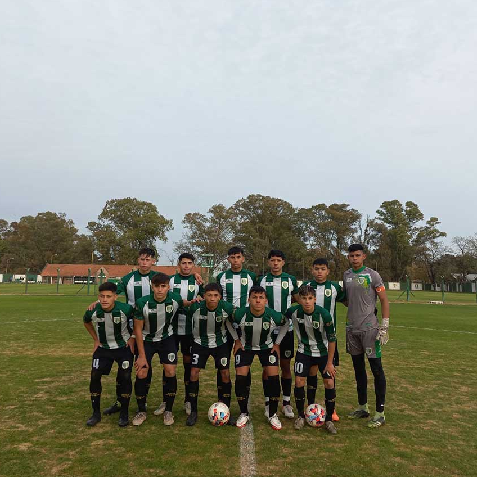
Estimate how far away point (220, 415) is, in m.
4.83
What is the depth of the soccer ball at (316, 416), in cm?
480.5
